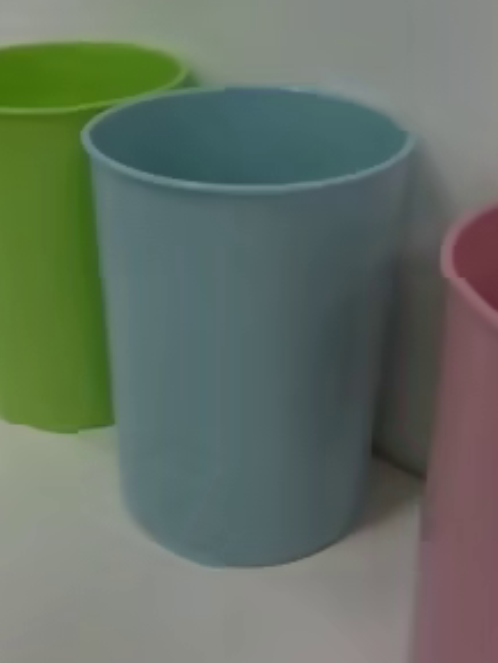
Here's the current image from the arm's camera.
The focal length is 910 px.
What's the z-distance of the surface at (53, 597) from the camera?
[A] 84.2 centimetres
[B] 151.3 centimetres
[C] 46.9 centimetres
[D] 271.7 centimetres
C
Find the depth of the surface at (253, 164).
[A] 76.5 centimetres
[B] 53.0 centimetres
B
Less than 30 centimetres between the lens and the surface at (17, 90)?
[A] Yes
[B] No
B
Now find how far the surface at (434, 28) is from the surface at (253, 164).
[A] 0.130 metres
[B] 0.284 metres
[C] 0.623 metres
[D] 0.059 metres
A
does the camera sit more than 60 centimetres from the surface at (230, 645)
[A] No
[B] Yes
A
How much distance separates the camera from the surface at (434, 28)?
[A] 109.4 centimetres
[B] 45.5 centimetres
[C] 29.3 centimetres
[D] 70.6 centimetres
B
